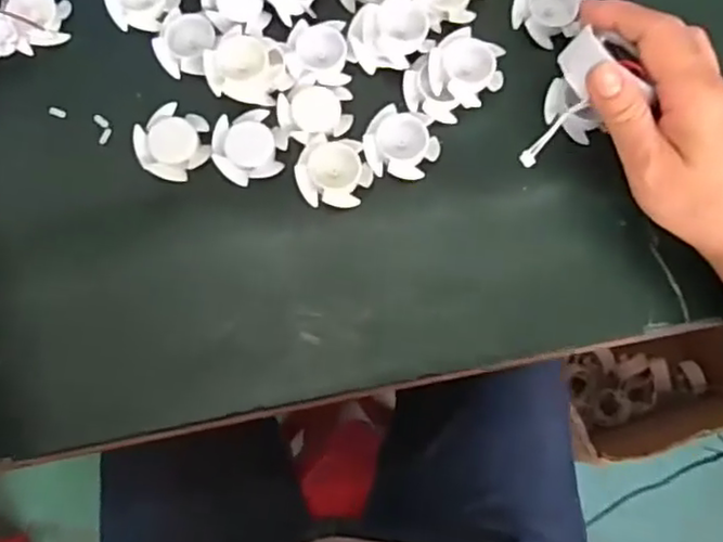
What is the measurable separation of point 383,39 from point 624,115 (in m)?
0.129

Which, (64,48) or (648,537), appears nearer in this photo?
(64,48)

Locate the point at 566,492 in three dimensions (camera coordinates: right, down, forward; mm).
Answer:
(157, 170, 550)

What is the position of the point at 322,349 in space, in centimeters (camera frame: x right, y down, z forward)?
(-2.1, 4.1, 36.0)

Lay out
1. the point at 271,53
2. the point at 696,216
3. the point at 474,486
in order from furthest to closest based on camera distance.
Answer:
the point at 474,486, the point at 271,53, the point at 696,216

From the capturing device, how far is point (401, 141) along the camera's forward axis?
14.91 inches

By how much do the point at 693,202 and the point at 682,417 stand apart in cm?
81.7

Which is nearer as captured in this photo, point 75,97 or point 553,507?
point 75,97

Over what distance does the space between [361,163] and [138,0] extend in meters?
0.163

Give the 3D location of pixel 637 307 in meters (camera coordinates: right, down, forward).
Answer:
(0.145, 0.019, 0.373)

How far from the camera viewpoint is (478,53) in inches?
14.76

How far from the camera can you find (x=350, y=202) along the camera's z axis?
371mm

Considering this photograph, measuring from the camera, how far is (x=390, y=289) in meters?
0.370

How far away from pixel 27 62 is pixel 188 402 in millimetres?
222

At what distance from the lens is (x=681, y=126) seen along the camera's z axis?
0.332 metres

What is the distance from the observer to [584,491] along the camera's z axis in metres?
1.027

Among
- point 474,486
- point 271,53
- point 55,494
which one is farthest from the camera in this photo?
point 55,494

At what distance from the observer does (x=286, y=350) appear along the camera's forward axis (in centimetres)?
35.9

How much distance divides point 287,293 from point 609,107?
0.185 m

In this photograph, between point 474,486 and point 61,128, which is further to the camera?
point 474,486

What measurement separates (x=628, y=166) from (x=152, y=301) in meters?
0.250

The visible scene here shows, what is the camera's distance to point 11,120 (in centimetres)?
37.5

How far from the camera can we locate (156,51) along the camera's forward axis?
1.232 feet
